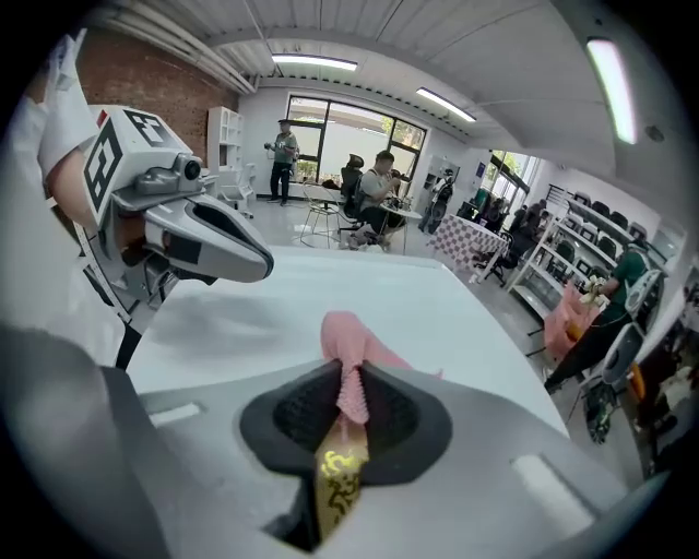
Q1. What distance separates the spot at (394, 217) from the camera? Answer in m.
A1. 2.08

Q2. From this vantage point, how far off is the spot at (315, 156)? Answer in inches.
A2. 139

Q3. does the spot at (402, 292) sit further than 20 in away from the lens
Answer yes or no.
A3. no

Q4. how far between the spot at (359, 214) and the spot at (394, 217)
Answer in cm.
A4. 49

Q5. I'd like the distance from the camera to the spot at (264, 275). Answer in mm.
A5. 128

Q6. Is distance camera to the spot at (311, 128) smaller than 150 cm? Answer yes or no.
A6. no

